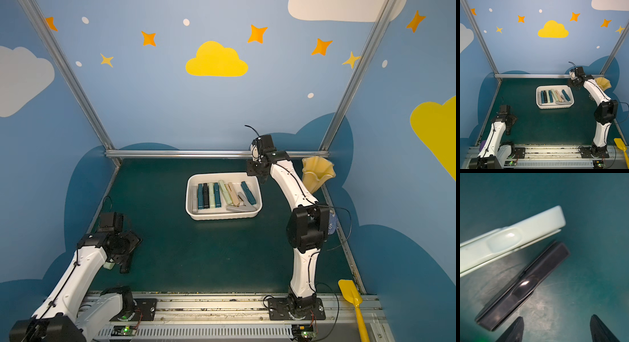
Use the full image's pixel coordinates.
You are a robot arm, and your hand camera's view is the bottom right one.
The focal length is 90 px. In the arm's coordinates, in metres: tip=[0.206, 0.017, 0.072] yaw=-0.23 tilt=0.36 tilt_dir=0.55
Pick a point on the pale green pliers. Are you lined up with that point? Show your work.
Pale green pliers: pixel (496, 243)
Spot straight below the gripper: (546, 285)
Offset right in the image ≈ -0.055 m
Offset up in the image ≈ 0.065 m
Image right, in the arm's axes = (cos(yaw), sin(yaw)) = (cos(-0.23), sin(-0.23)) = (0.974, -0.228)
Image up, in the arm's axes = (-sin(yaw), cos(yaw)) = (0.228, 0.974)
Move = offset right × image right + offset up × image up = -0.055 × (0.974, -0.228) + 0.065 × (0.228, 0.974) = (-0.039, 0.076) m
Target = tip + move = (0.206, 0.017) + (-0.039, 0.076) = (0.167, 0.093) m
Distance to move = √((-0.039)² + 0.076²) = 0.085 m
Lined up (within 0.02 m)? 0.085 ≥ 0.02, so no
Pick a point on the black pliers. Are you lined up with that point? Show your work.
Black pliers: pixel (525, 285)
Spot straight below the gripper: (546, 285)
Offset right in the image ≈ -0.031 m
Offset up in the image ≈ 0.018 m
Image right, in the arm's axes = (cos(yaw), sin(yaw)) = (cos(-0.23), sin(-0.23)) = (0.974, -0.228)
Image up, in the arm's axes = (-sin(yaw), cos(yaw)) = (0.228, 0.974)
Move = offset right × image right + offset up × image up = -0.031 × (0.974, -0.228) + 0.018 × (0.228, 0.974) = (-0.026, 0.025) m
Target = tip + move = (0.206, 0.017) + (-0.026, 0.025) = (0.180, 0.042) m
Distance to move = √((-0.026)² + 0.025²) = 0.036 m
Lined up (within 0.02 m)? 0.036 ≥ 0.02, so no
